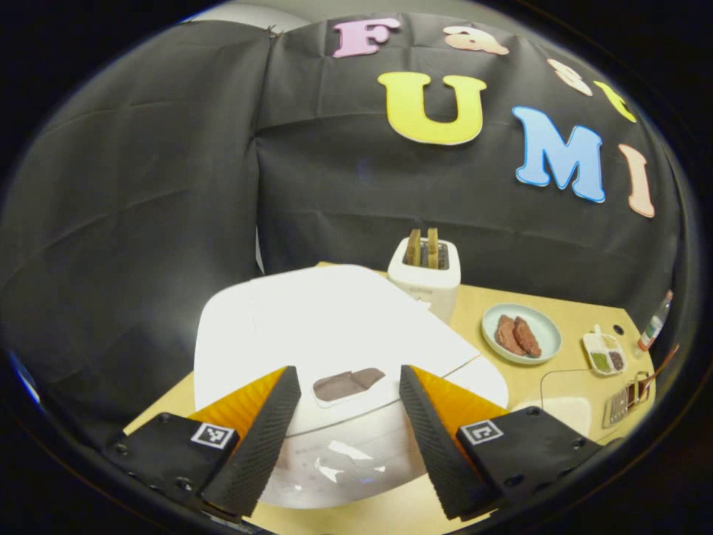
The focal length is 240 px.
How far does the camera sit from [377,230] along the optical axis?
752 millimetres

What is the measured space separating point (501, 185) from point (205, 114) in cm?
100.1

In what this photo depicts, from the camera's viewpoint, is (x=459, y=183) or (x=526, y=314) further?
(x=459, y=183)

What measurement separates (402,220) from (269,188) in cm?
52.5

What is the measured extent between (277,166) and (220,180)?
0.730 feet

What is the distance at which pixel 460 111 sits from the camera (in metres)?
0.489

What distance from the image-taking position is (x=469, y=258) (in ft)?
2.223

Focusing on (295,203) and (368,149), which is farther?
(295,203)

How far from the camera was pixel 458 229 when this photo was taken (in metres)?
0.656

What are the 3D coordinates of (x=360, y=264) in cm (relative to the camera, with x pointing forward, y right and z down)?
(82.5, 1.4, -1.0)

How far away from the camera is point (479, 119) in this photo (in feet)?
1.565

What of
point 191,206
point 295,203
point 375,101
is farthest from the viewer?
point 295,203

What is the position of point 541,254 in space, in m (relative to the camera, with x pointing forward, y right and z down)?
(0.566, 0.573, -0.048)

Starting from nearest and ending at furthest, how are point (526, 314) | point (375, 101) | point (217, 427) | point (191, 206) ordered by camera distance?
point (217, 427) < point (526, 314) < point (375, 101) < point (191, 206)

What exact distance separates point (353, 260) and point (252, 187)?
20.68 inches

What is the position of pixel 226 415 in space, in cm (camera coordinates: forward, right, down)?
(7.7, -6.0, 7.9)

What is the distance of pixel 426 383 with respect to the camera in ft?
0.393

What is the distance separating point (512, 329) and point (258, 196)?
38.74 inches

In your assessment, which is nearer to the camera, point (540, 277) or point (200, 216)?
point (540, 277)

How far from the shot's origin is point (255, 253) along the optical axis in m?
0.938

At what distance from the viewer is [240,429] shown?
0.068m

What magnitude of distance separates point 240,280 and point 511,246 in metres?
0.997

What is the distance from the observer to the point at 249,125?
0.714 meters
